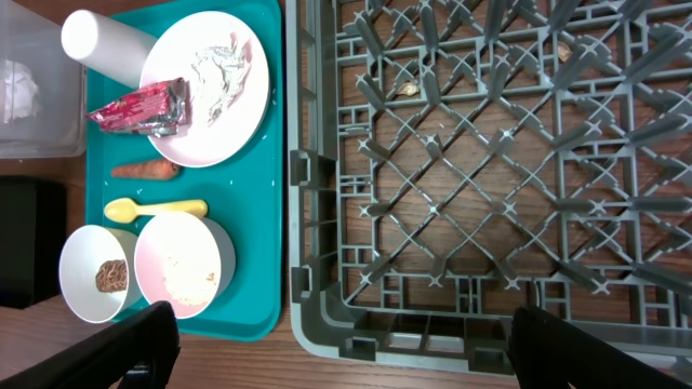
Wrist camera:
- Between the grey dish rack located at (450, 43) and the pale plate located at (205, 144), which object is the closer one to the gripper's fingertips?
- The grey dish rack
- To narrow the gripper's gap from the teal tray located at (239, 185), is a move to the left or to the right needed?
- Left
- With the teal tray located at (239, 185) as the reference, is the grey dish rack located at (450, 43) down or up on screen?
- Up
